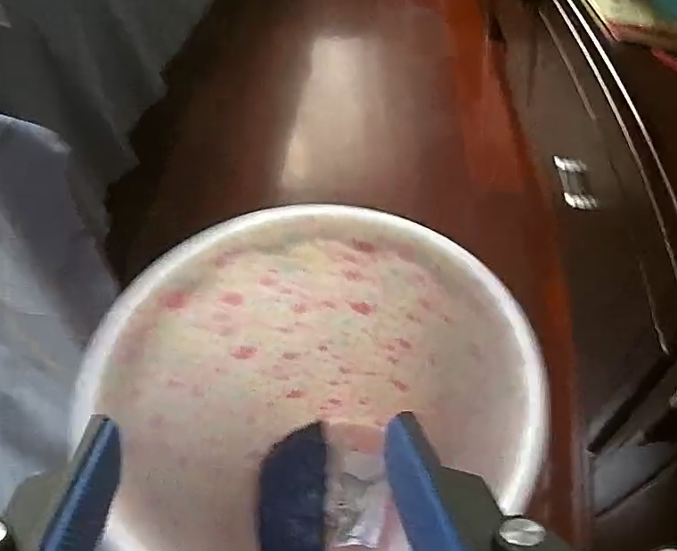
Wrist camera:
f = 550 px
* **further back: pixel (159, 363) or the crumpled silver scrap at (360, 504):** the crumpled silver scrap at (360, 504)
* **white bin in view:** true
